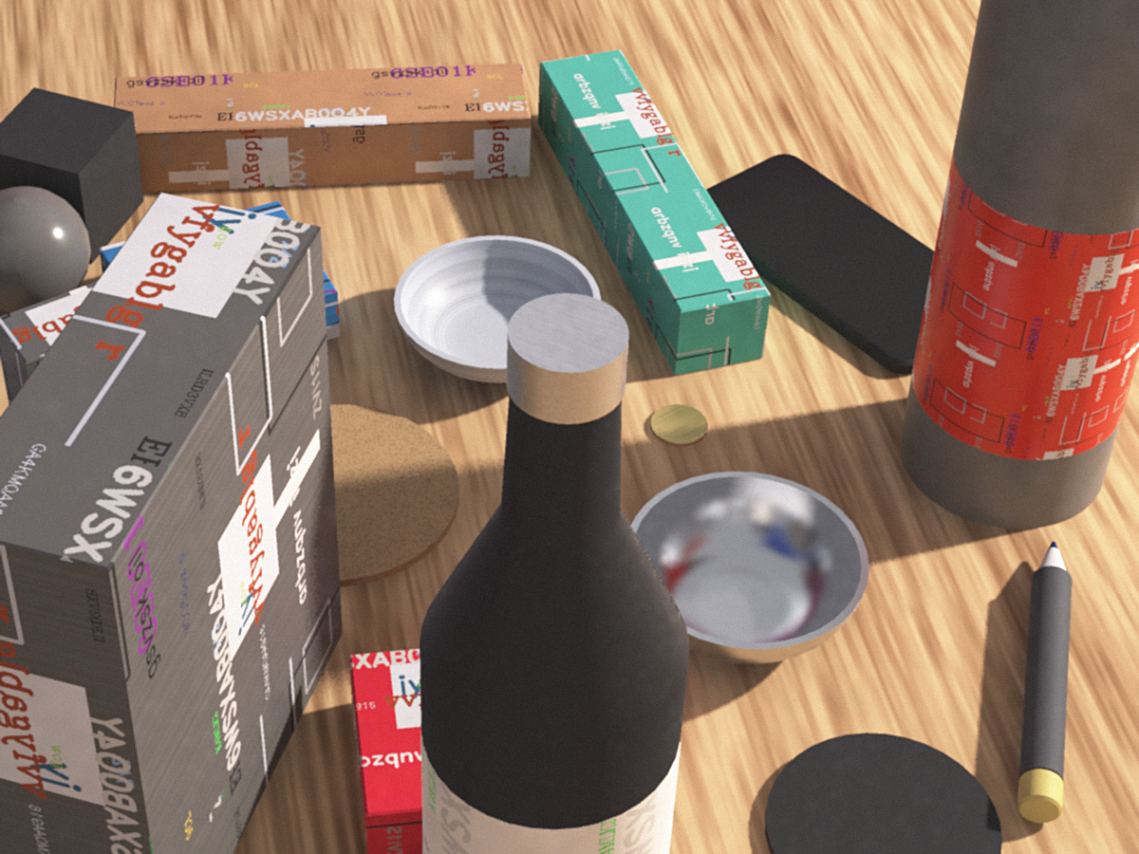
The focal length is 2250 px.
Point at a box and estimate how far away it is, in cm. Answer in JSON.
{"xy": [652, 213], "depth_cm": 102.0}
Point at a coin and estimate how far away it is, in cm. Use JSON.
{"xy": [679, 425], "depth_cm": 97.0}
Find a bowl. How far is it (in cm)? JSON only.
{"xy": [754, 564], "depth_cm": 90.9}
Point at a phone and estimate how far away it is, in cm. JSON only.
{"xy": [830, 255], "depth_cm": 104.9}
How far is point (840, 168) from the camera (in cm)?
111.3
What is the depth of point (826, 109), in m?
1.150
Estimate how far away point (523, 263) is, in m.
1.025
